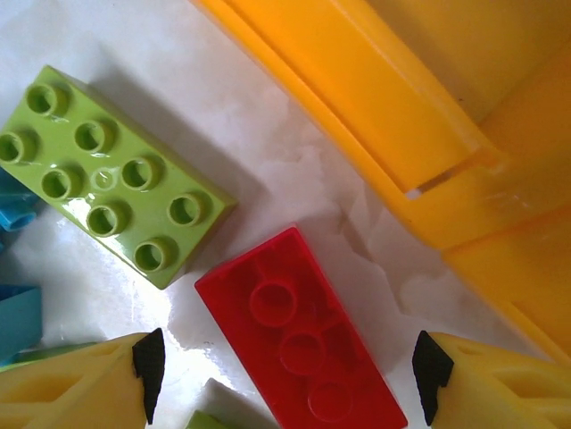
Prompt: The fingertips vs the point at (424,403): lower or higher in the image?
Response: higher

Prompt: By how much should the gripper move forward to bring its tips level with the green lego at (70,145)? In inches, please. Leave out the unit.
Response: 1.1

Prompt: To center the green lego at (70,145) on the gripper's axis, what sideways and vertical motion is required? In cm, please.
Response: left by 6.1, then up by 4.9

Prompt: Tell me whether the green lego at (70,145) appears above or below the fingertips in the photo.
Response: above

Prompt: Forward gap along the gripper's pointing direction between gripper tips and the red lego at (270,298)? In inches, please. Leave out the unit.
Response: 0.5

